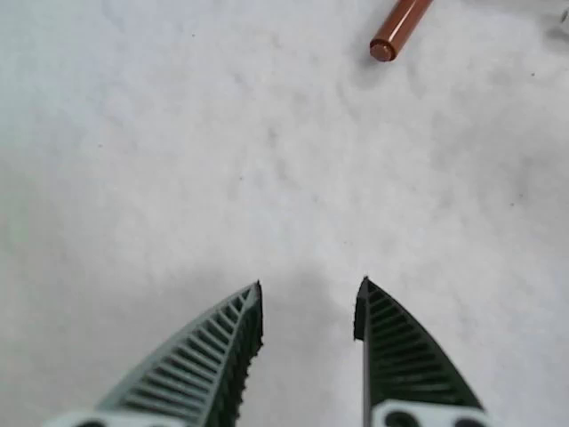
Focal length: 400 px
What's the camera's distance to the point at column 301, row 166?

155 mm

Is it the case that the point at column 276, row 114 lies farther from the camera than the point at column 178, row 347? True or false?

true

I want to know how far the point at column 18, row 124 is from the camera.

166 mm

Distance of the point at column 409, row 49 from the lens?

164 mm

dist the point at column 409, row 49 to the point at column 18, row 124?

163 mm

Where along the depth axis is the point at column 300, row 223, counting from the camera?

150 mm

